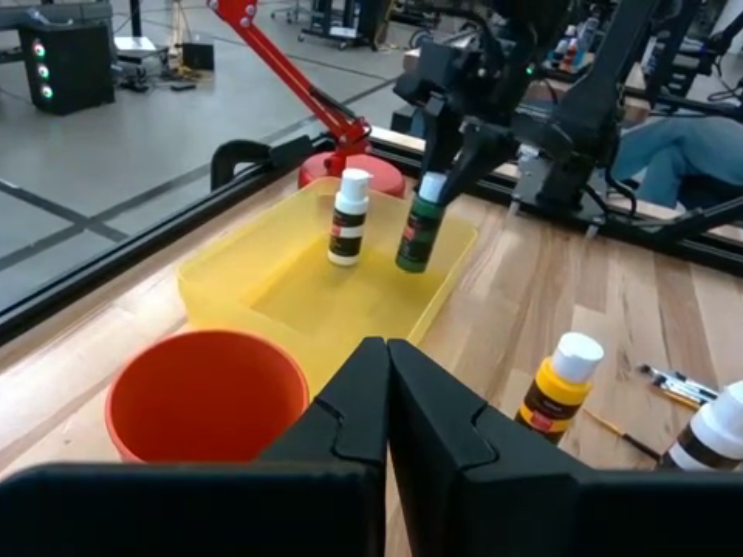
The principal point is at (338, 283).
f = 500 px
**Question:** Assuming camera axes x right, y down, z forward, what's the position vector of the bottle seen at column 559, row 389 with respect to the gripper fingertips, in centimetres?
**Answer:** (13.4, 5.0, 21.5)

